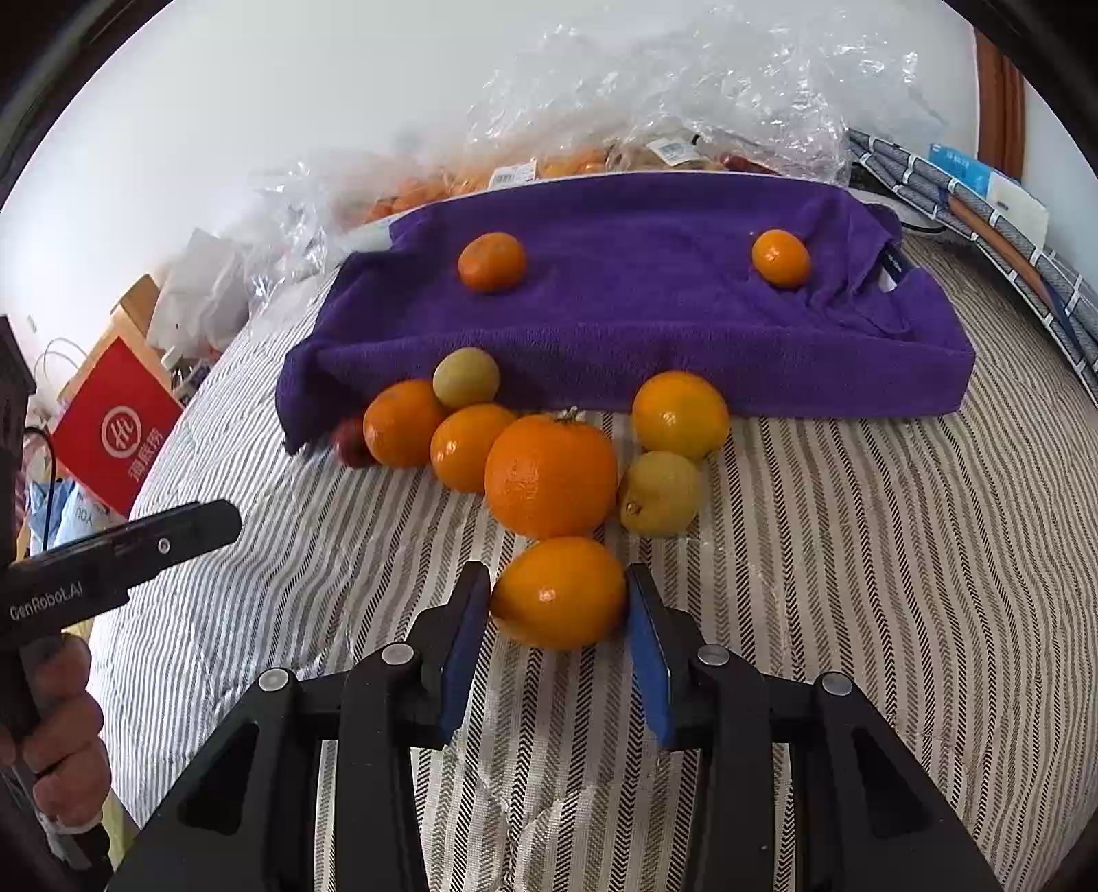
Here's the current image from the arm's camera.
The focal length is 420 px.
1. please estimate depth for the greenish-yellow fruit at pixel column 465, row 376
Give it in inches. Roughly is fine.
6in
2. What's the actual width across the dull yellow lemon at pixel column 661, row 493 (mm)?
26mm
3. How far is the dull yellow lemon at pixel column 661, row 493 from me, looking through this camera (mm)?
122mm
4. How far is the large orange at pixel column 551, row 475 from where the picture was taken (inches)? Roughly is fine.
5in
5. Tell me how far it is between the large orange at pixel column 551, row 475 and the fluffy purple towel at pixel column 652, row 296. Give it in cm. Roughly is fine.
14cm
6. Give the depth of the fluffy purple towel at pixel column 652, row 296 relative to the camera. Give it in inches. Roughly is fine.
8in
